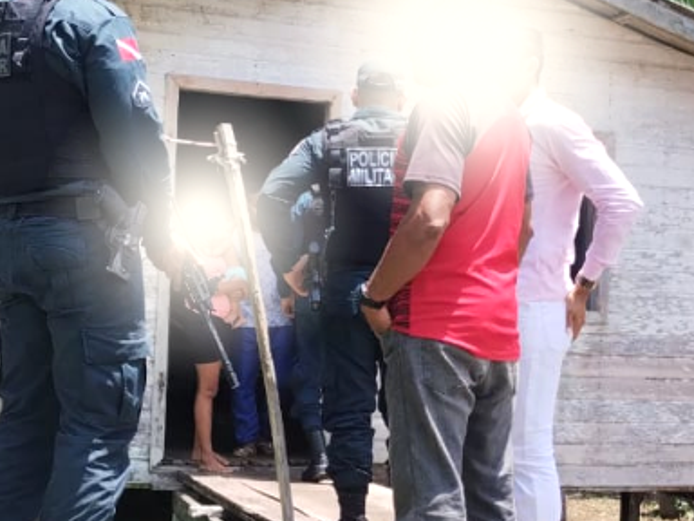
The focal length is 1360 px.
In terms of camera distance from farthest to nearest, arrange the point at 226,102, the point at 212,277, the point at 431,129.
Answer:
the point at 226,102
the point at 212,277
the point at 431,129

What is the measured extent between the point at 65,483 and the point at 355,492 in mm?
1911

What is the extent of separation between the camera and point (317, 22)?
870 cm

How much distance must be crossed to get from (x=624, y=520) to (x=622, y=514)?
4 centimetres

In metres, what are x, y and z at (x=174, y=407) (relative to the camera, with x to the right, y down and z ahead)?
(-1.41, 1.20, 11.14)

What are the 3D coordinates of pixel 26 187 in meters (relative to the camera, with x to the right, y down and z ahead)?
(-0.89, -0.20, 3.83)

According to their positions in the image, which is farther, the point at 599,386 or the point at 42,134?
the point at 599,386

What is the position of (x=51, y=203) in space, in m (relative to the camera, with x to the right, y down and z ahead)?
(-0.82, -0.16, 3.80)

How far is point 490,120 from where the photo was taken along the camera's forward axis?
149 inches

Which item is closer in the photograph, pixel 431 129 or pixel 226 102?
pixel 431 129

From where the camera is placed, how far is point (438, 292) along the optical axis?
12.1ft

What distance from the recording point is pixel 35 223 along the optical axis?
3.81 m

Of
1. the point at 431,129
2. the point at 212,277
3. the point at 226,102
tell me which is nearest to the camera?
the point at 431,129

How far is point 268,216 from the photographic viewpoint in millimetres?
5768

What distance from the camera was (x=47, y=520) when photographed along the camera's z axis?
3747mm

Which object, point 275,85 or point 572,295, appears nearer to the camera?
point 572,295

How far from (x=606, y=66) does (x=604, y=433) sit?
2468mm

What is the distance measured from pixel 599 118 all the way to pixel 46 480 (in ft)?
19.5

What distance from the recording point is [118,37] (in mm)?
3738

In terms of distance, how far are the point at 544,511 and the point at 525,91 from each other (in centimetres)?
131

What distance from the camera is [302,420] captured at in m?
7.67

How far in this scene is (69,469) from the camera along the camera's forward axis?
3769mm

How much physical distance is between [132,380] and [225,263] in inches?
195
